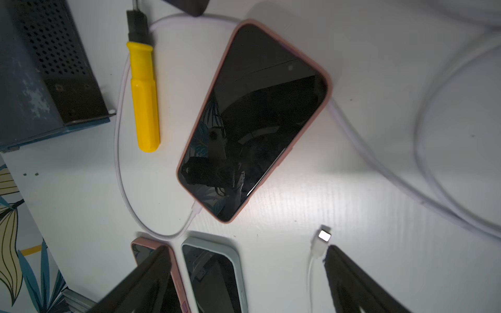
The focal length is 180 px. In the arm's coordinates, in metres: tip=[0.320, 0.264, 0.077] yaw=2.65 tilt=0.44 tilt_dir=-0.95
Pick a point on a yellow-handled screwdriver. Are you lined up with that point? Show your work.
Yellow-handled screwdriver: pixel (143, 85)
Spot straight below the gripper: (277, 196)
Offset right in the picture ≈ -0.121 m
Offset up in the picture ≈ 0.087 m
Picture right, in the arm's axes = (cos(yaw), sin(yaw)) = (cos(2.65), sin(2.65)) = (-0.882, 0.472)
Picture up, in the arm's axes = (-sin(yaw), cos(yaw)) = (-0.472, -0.882)
Move = offset right · picture right + offset up · picture up = -0.121 · (-0.882, 0.472) + 0.087 · (-0.472, -0.882) = (0.066, -0.134) m
New position = tip + move = (0.320, 0.264) + (0.066, -0.134) = (0.386, 0.130) m
Length of the move = √(0.066² + (-0.134)²) = 0.149 m
Lined up (within 0.02 m)? 0.149 ≥ 0.02, so no
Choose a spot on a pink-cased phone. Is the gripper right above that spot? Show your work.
Pink-cased phone: pixel (150, 244)
Spot straight below the gripper: (277, 196)
Offset right in the picture ≈ -0.172 m
Offset up in the picture ≈ -0.104 m
Picture right, in the arm's axes = (cos(yaw), sin(yaw)) = (cos(2.65), sin(2.65)) = (-0.882, 0.472)
Picture up, in the arm's axes = (-sin(yaw), cos(yaw)) = (-0.472, -0.882)
Move = offset right · picture right + offset up · picture up = -0.172 · (-0.882, 0.472) + (-0.104) · (-0.472, -0.882) = (0.201, 0.011) m
New position = tip + move = (0.320, 0.264) + (0.201, 0.011) = (0.521, 0.275) m
Length of the move = √(0.201² + 0.011²) = 0.201 m
Lined up (within 0.02 m)? 0.201 ≥ 0.02, so no
